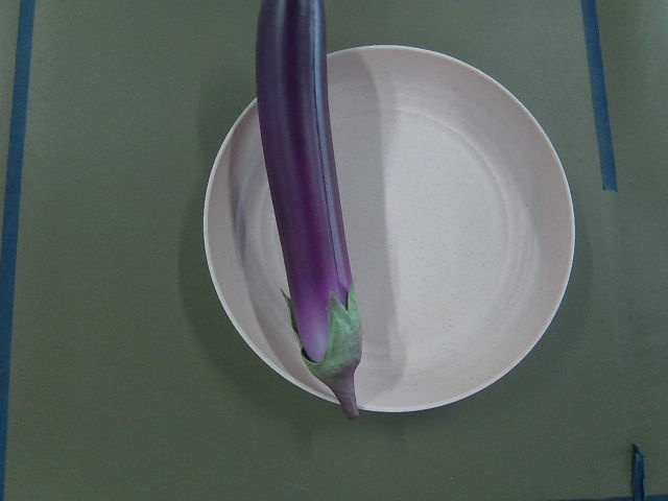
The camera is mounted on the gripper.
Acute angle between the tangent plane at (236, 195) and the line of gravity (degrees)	50°
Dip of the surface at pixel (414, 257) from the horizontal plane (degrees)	1°
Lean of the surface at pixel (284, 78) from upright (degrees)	81°
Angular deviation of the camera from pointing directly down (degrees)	8°
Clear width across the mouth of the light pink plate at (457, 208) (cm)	22 cm
